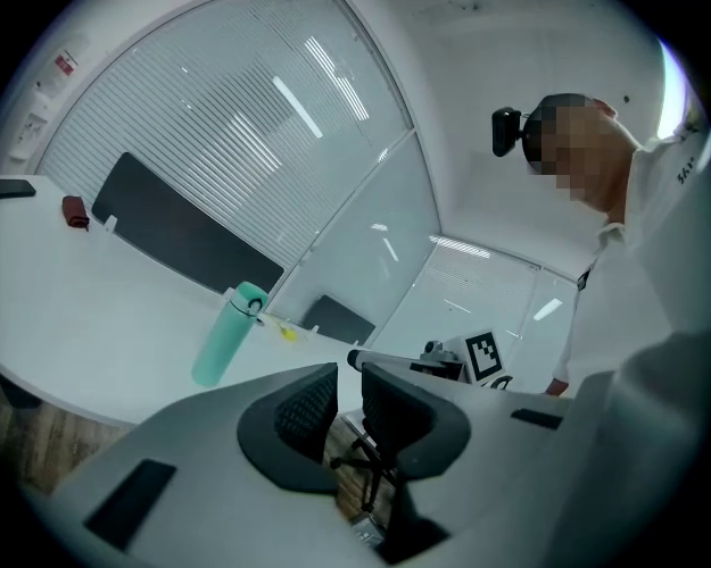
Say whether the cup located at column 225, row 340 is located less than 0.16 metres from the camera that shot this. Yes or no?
No
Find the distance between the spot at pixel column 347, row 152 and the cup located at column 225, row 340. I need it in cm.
Around 98.5 centimetres
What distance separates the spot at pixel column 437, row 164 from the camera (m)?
Around 1.336 metres
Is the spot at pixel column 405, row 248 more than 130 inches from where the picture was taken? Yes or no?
No
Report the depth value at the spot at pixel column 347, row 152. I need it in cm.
Around 78.5 centimetres
